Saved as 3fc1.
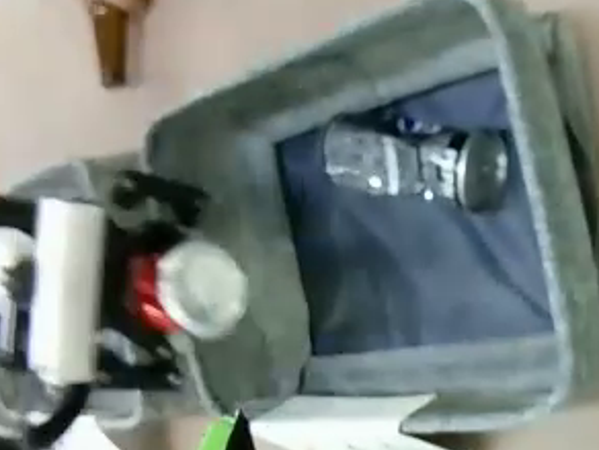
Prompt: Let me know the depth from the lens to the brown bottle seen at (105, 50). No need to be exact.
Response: Approx. 68 cm.

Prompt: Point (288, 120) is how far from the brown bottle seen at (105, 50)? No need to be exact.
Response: Approx. 24 cm.

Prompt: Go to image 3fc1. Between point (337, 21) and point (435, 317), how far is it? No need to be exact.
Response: Approx. 23 cm.

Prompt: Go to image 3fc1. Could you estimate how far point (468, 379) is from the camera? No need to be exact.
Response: Approx. 46 cm.

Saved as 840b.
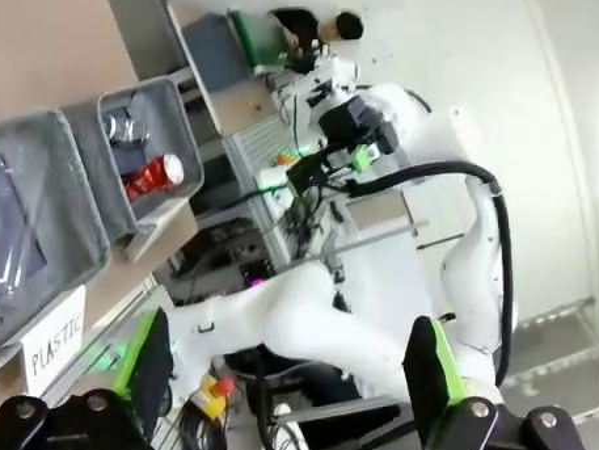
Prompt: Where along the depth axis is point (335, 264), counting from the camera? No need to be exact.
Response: Approx. 199 cm.

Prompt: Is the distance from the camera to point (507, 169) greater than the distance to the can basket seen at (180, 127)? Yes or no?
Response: Yes.

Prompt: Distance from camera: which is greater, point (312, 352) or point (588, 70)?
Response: Point (588, 70).

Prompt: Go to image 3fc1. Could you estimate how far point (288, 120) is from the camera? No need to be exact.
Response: Approx. 55 cm.

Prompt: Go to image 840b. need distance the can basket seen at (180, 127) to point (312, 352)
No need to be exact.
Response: Approx. 48 cm.

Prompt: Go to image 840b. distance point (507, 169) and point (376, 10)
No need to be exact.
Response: Approx. 142 cm.

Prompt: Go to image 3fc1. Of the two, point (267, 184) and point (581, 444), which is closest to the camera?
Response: Point (581, 444).

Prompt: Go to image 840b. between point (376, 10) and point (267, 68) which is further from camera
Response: Point (376, 10).

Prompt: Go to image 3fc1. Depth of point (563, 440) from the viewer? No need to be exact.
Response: Approx. 43 cm.

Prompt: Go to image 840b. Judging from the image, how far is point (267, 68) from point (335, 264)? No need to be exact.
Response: Approx. 86 cm.

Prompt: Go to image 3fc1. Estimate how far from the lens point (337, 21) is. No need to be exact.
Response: Approx. 54 cm.

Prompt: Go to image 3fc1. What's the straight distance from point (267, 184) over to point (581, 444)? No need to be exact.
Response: Approx. 29 cm.

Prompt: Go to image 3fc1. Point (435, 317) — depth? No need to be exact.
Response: Approx. 48 cm.

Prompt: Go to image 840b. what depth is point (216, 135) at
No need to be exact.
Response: Approx. 181 cm.

